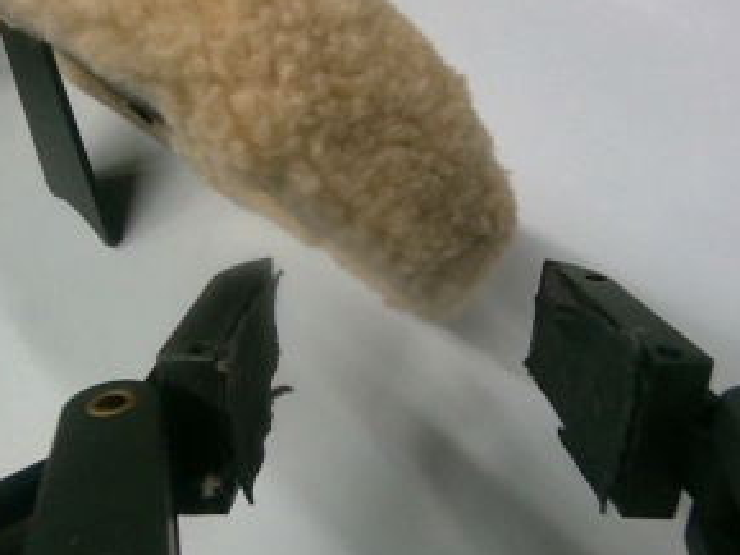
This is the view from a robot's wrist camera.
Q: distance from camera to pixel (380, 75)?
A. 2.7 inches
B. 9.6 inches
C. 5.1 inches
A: A
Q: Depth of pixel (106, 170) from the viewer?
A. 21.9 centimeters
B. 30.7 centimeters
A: A
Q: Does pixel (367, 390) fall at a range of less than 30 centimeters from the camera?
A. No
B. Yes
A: B
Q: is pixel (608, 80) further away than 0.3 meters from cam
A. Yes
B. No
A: B
